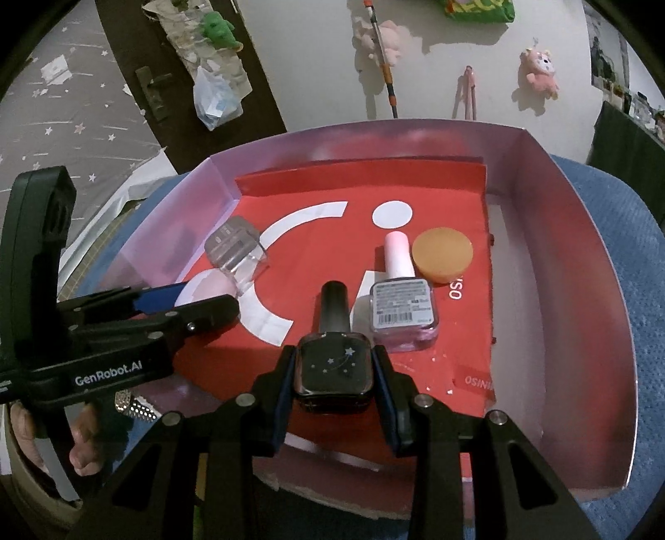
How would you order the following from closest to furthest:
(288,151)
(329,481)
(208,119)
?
1. (329,481)
2. (288,151)
3. (208,119)

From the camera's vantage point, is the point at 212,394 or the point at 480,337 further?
the point at 212,394

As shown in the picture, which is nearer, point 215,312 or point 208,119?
point 215,312

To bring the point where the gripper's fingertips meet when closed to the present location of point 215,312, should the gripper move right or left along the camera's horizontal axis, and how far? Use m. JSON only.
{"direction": "left", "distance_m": 0.071}

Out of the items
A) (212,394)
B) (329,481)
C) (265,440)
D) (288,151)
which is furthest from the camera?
(288,151)

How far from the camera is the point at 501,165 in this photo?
15.5cm

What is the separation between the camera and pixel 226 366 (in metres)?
0.150

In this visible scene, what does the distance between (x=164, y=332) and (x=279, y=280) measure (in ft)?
0.327

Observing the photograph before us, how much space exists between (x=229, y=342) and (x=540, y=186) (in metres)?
0.235

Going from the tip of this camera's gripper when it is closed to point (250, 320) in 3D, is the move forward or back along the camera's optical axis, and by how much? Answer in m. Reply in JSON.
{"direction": "forward", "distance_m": 0.040}

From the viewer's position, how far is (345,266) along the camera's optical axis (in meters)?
0.177

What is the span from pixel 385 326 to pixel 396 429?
56 mm

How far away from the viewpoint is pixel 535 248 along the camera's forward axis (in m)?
0.129

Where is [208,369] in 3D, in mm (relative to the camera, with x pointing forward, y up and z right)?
(151, -55, -84)

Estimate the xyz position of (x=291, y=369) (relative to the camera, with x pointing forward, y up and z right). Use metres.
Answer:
(0.102, -0.034, -0.018)

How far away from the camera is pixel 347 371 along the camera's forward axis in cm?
10.1

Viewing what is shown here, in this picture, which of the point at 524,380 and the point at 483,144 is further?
the point at 483,144

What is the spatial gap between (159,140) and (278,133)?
2.639 ft

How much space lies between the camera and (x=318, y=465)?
0.337 feet

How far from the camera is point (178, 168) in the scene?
754 mm

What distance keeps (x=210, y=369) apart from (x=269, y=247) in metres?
0.110

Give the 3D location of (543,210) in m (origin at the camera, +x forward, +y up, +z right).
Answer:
(0.114, 0.049, 0.133)

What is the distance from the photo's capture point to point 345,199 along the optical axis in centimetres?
22.0

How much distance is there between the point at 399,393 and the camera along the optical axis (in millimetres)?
80

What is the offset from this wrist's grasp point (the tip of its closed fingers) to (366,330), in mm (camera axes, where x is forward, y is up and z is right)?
(14, 13, 18)

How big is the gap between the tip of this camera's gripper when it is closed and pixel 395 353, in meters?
0.032

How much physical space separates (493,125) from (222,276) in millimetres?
228
